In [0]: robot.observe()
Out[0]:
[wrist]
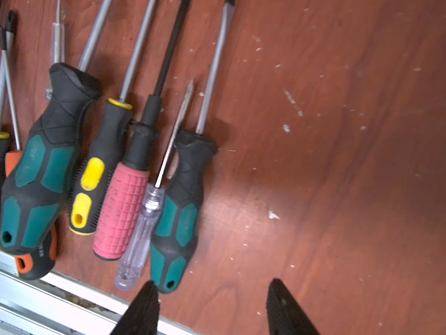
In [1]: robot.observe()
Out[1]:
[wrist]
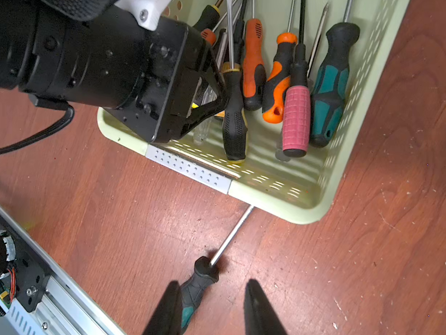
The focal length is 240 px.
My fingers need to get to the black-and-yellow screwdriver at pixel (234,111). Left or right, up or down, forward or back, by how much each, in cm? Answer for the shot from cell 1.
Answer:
To get to the black-and-yellow screwdriver at pixel (234,111): 2.2 cm right, 1.6 cm up and 16.5 cm forward.
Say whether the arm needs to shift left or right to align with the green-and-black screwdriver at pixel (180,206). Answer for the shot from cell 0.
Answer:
Easy: left.
